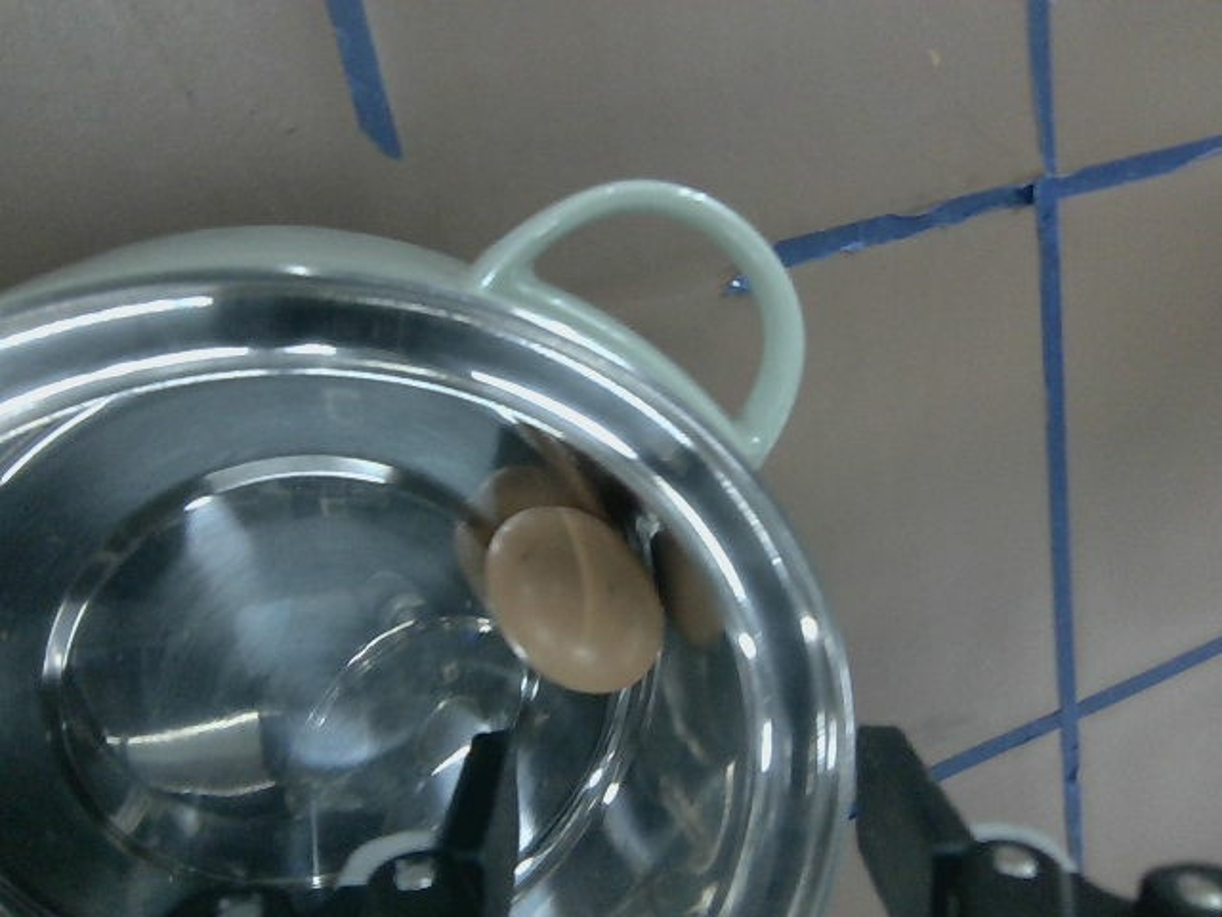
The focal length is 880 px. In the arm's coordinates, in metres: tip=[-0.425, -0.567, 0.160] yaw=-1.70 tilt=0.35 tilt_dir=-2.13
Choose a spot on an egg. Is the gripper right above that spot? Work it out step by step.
Egg: at (575, 602)
Where the gripper would land: (556, 592)
Error right in the image: about 0.005 m
Error up in the image: about -0.002 m
Image right, in the arm's axes = (cos(yaw), sin(yaw)) = (cos(-1.70), sin(-1.70)) = (-0.129, -0.992)
Image up, in the arm's axes = (-sin(yaw), cos(yaw)) = (0.992, -0.129)
Move = error right * image right + error up * image up = 0.005 * (-0.129, -0.992) + (-0.002) * (0.992, -0.129) = (-0.003, -0.005) m
Goal = tip + move = (-0.425, -0.567) + (-0.003, -0.005) = (-0.428, -0.572) m
Distance to move = sqrt((-0.003)^2 + (-0.005)^2) = 0.006 m
Lined up (within 0.02 m)? 0.006 < 0.02, so yes
